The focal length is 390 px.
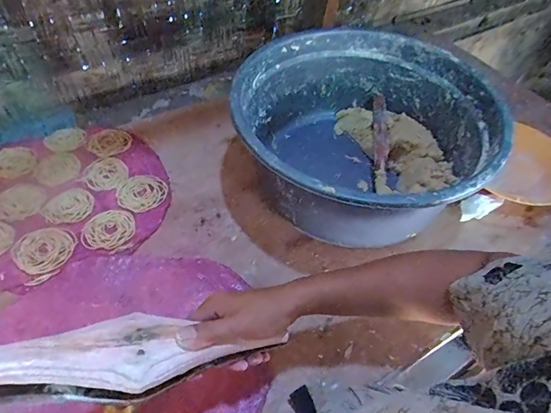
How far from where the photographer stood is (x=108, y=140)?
715 mm

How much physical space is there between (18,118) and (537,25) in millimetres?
1770

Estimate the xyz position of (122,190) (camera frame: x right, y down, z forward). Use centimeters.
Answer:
(-25.7, -2.7, 64.8)

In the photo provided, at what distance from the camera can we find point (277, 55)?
67.2cm

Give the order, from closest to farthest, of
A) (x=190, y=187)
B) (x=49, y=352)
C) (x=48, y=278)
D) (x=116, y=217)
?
1. (x=49, y=352)
2. (x=48, y=278)
3. (x=116, y=217)
4. (x=190, y=187)

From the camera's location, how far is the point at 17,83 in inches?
30.72

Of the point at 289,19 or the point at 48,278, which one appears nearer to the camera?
the point at 48,278

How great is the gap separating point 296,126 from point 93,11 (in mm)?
470

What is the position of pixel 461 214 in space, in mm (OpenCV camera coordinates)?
(320, 14, 663)

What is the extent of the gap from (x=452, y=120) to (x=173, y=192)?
0.497 metres

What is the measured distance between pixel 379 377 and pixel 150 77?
0.820 metres

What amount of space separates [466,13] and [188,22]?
2.821 feet

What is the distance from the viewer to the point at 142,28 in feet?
2.809

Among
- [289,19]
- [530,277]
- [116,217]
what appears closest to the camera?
[530,277]

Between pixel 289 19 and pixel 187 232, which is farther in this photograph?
pixel 289 19

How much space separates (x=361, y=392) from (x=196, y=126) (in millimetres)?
583

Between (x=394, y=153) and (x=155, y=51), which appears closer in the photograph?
(x=394, y=153)

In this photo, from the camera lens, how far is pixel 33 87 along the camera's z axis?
802 millimetres

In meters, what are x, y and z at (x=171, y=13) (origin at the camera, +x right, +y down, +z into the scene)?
(-0.233, -0.433, 0.863)

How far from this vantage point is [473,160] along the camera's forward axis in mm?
611

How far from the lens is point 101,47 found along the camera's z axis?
834 millimetres

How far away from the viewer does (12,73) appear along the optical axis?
76.7cm

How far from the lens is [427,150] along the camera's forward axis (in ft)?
2.262
